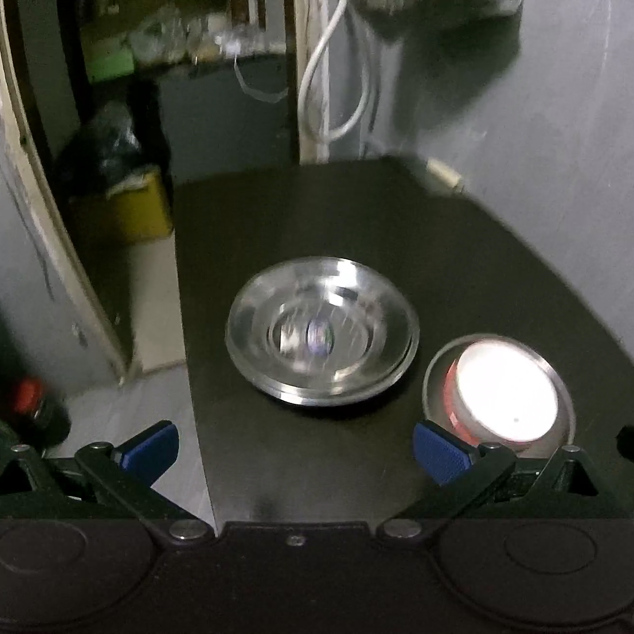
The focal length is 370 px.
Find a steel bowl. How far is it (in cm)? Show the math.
Location: (317, 331)
Edges: (226, 331), (418, 331)
Size in the image = 418 - 226 = 192 px
True size ≈ 16.6 cm
Depth = focal length × true size / size in the image = 370 × 16.6 / 192 = 32.0 cm
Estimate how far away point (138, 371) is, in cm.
125.3
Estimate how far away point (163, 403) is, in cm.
117.2
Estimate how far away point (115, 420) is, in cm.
112.2
